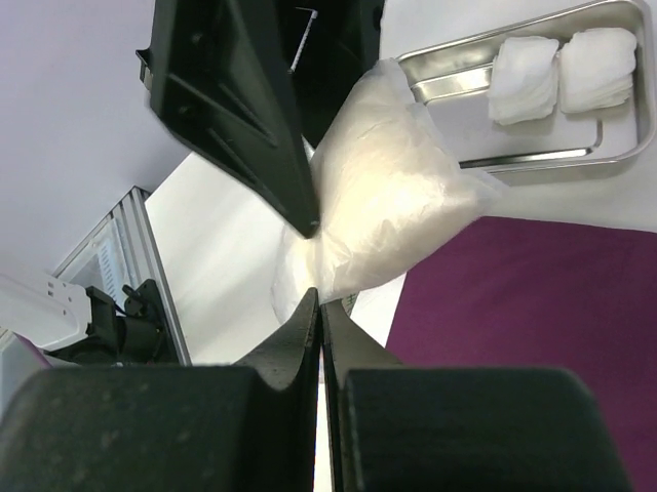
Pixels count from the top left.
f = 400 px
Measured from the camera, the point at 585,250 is 33.1 cm away.
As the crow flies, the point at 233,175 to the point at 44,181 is 66.5 cm.
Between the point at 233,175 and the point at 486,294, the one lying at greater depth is the point at 486,294.
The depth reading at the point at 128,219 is 71.8 cm.
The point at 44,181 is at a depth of 65.8 cm.
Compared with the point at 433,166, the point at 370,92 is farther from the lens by 2.8 cm.
